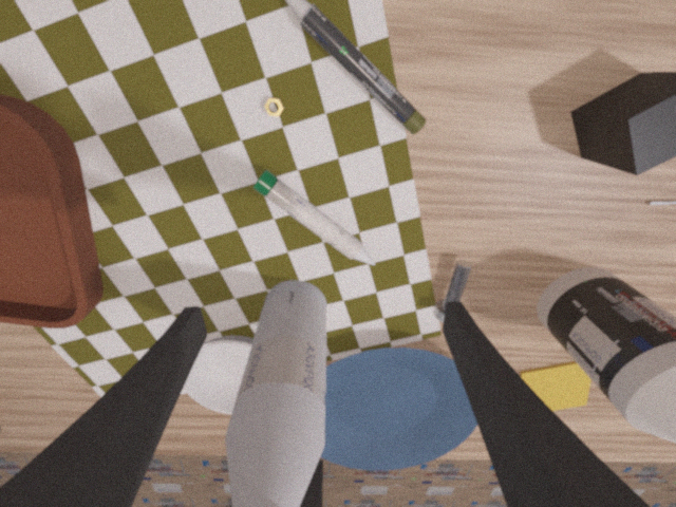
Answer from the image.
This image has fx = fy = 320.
[request] The plate near x=394, y=409 or the nut near x=268, y=109, farther from camera?
[reply] plate
[request] what is distance of the bottle near x=280, y=401 to the camera
Measure in cm.
[reply] 16.2
[request] Estimate the camera's range to the bowl near x=219, y=372. Measure in cm.
[reply] 30.0
[request] For this photo, is point x=181, y=183 or the block near x=630, y=124 closer to the camera?
[reply] block near x=630, y=124
[request] Measure the plate near x=394, y=409 to the marker near x=311, y=217, straight line. Measure in cm.
[reply] 23.2
[request] Find the distance between the block near x=630, y=124 and the bottle near x=280, y=401. Measure in cm.
[reply] 22.8
[request] Is the bolt near x=454, y=287 at a shallower depth than point x=280, y=98?
[reply] No.
